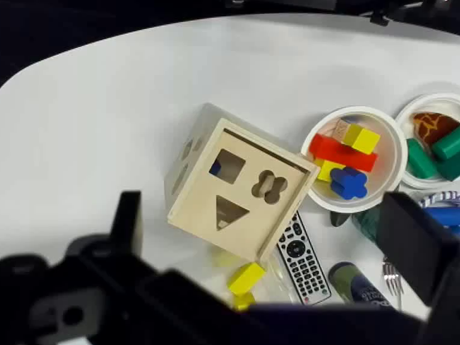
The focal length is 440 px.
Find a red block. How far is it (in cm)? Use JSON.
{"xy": [326, 148], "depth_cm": 62.8}
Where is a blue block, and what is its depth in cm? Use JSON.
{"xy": [449, 215], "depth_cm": 67.3}
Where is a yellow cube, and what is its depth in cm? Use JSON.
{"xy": [249, 274], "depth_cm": 67.7}
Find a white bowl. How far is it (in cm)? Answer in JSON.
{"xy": [385, 176], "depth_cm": 63.8}
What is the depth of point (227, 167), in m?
0.556
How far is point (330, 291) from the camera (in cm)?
71.2
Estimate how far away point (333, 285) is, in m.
0.717
